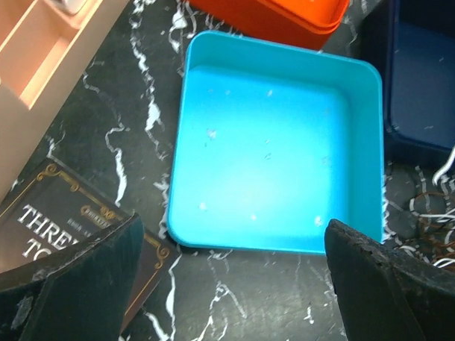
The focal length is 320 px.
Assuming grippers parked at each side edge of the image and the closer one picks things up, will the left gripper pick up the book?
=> Yes
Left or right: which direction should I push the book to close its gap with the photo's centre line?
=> Right
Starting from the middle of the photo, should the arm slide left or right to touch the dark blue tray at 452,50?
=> Right
